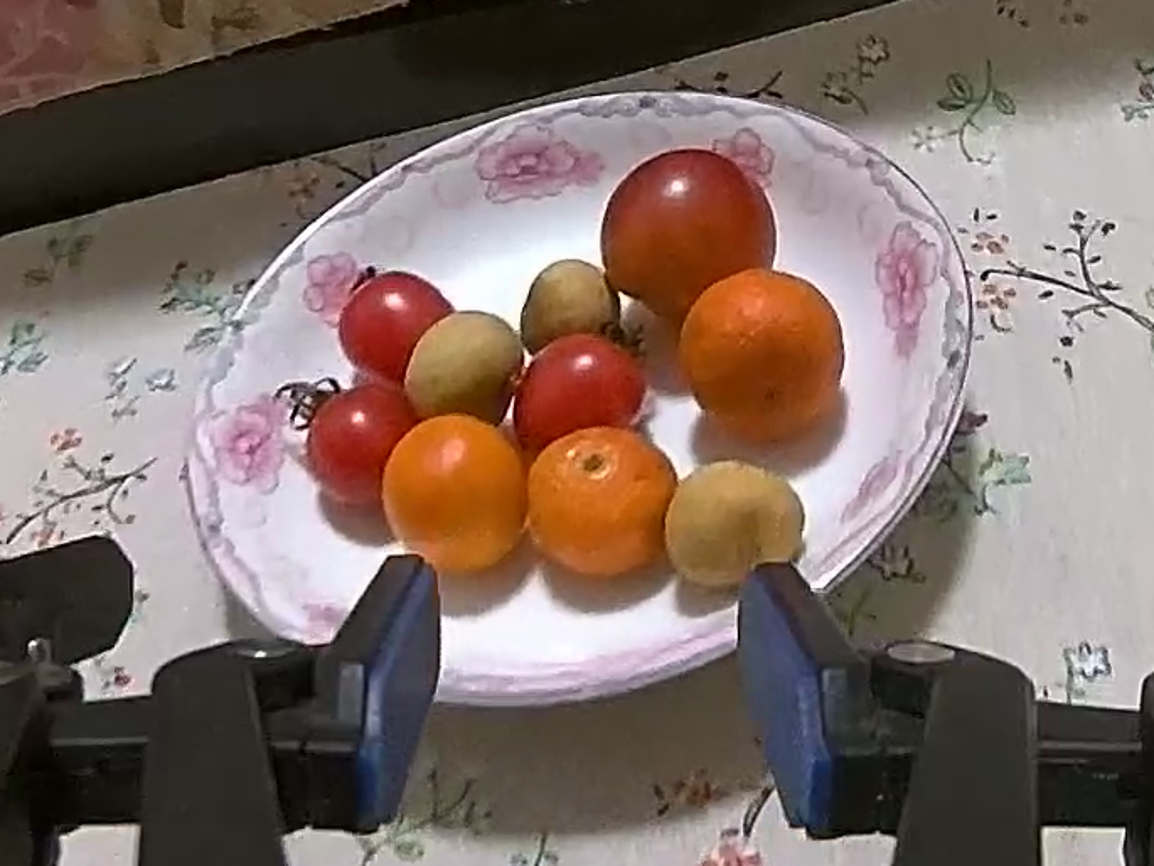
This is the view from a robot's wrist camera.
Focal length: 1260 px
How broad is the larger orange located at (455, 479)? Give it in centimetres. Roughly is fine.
3cm
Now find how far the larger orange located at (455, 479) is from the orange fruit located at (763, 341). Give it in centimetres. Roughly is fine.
7cm
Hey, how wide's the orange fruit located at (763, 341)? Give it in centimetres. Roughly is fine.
4cm
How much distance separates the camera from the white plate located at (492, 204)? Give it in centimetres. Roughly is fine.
35cm
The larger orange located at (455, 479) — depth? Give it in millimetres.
261mm
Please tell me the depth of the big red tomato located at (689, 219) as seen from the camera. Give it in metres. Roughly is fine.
0.29m
